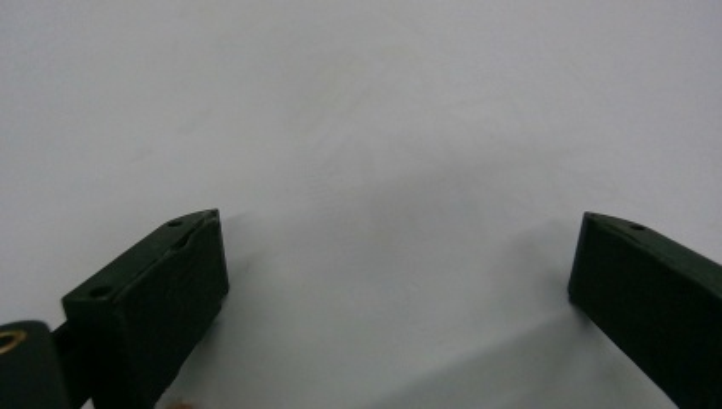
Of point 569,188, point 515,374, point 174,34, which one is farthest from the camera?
point 174,34

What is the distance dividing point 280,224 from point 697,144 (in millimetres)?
140

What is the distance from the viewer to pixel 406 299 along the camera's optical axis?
102mm

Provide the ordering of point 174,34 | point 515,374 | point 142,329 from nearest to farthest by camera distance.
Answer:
point 142,329 < point 515,374 < point 174,34

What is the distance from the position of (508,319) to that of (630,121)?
0.279ft

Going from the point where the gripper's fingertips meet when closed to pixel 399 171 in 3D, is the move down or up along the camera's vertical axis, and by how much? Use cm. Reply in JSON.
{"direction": "up", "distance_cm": 1.8}

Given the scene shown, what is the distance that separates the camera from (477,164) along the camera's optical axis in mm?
121

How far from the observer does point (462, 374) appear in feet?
0.31

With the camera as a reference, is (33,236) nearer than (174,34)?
Yes

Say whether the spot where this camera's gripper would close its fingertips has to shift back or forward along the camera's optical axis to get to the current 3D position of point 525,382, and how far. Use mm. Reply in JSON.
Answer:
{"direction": "back", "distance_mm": 20}

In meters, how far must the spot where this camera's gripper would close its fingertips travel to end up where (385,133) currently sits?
0.03

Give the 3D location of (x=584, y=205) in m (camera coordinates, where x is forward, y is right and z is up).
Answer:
(0.114, 0.069, 0.000)

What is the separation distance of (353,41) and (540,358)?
0.13 m

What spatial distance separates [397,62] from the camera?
0.14 metres

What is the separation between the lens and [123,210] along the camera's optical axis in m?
0.12

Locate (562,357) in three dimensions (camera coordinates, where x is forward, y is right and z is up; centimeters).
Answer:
(9.5, 5.2, -4.0)

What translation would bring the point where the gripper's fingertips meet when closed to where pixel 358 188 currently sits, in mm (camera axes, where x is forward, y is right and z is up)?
(4, -10, 13)

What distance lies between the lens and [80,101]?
134 mm

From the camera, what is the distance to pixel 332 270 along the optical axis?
0.348ft

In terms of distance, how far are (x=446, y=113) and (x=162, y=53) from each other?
0.11 meters

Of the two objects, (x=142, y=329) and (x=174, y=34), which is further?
(x=174, y=34)

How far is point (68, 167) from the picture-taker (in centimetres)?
12.2

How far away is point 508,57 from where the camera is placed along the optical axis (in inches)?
5.58

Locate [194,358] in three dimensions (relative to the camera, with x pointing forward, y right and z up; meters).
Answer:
(0.097, -0.044, -0.040)

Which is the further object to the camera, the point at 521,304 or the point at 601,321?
the point at 521,304

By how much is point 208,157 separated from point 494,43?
116mm
